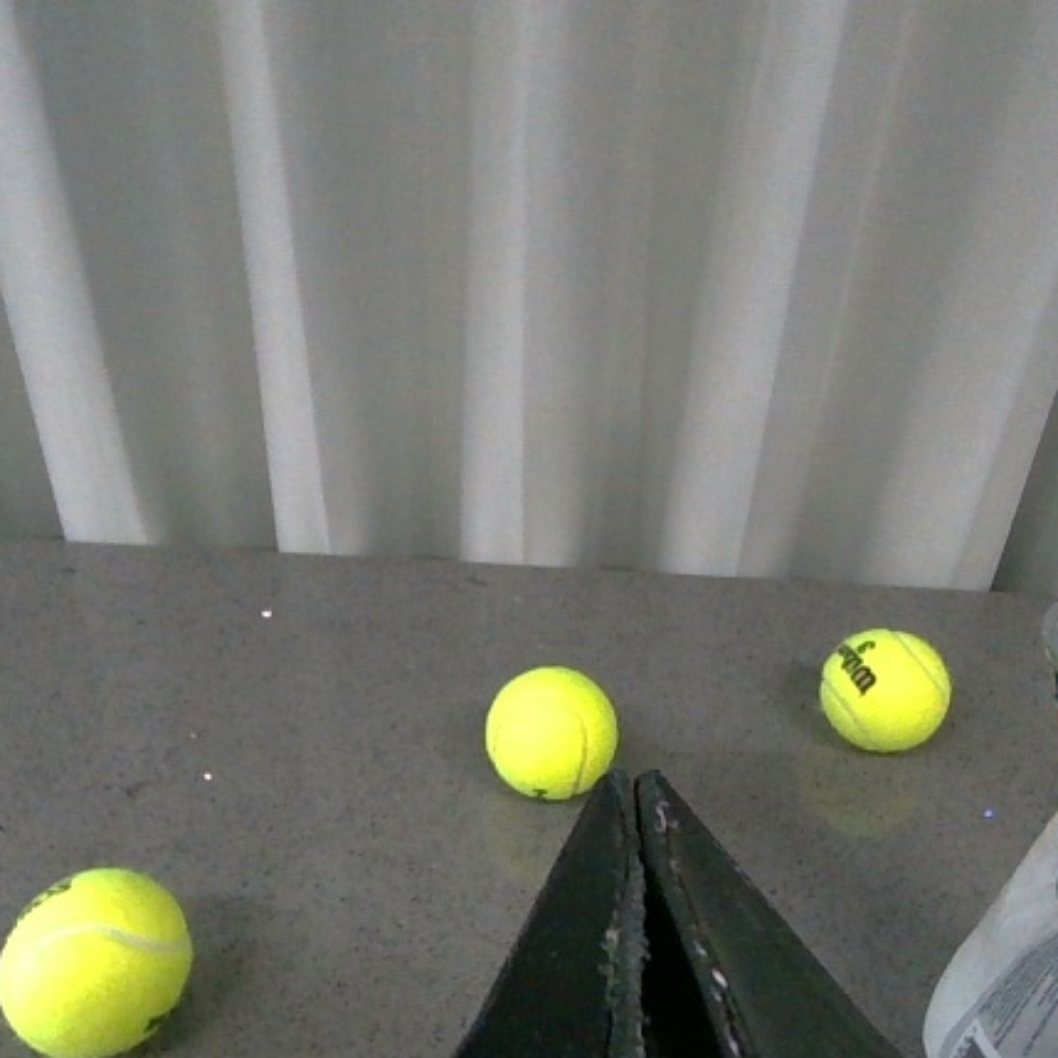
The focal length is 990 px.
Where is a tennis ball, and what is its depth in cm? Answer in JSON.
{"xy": [97, 955], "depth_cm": 34.9}
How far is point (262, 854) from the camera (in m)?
0.471
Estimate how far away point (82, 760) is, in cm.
52.2
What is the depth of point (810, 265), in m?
0.600
